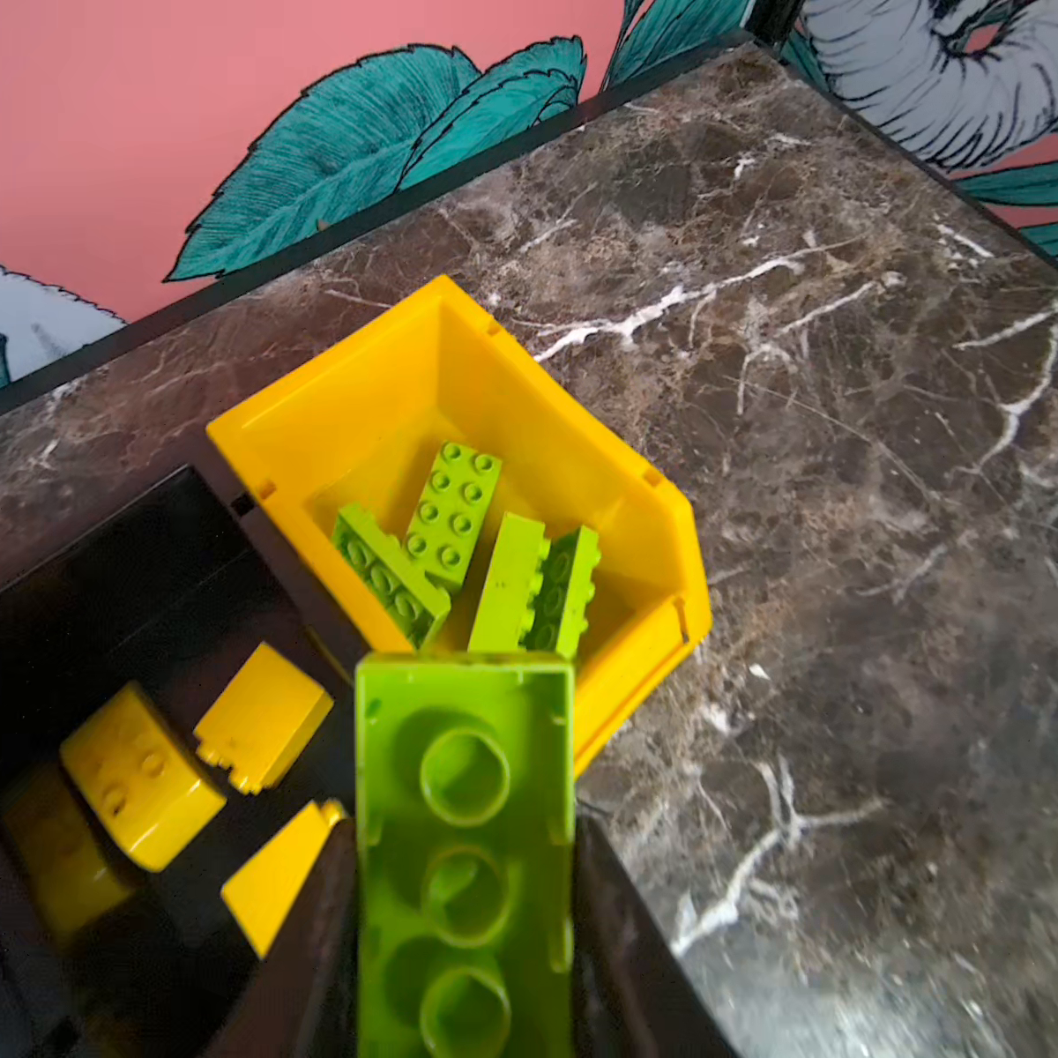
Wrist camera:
- What is the true length of the yellow lego at (155, 802), not its size in pixels?
[A] 6 cm [B] 10 cm [C] 4 cm [D] 2 cm
- A
- nearer the camera? the yellow lego at (155, 802) or the green brick at (466, 747)
[A] the yellow lego [B] the green brick
- B
- how far is it the green brick at (466, 747) to the yellow lego at (155, 802)
[A] 28 cm [B] 19 cm [C] 12 cm [D] 8 cm
- B
